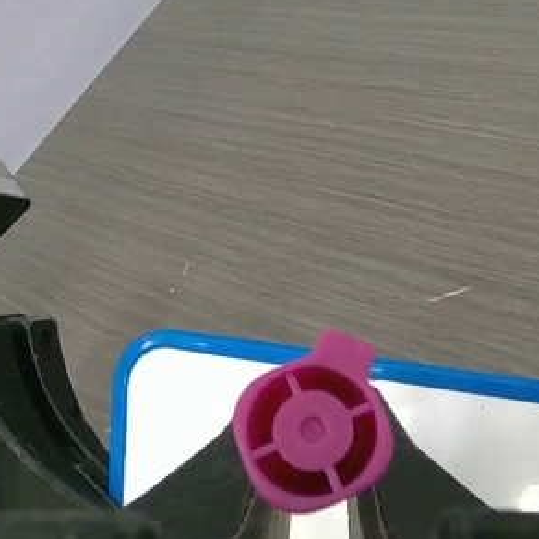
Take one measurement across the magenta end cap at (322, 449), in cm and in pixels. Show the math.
Physical size: about 1.7 cm
Endpoints: (293, 362), (340, 500)
Apparent size = sqrt((340 - 293)^2 + (500 - 362)^2) = 146 px
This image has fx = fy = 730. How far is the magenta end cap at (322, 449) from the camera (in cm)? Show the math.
Depth = focal length * physical size / apparent size = 730 * 1.7 / 146 = 8.5 cm
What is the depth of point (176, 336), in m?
0.234
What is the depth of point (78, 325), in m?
0.493
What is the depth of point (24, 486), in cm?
23.6
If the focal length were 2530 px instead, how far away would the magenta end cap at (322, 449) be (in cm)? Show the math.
Depth = focal length * physical size / apparent size = 2530 * 1.7 / 146 = 29.5 cm
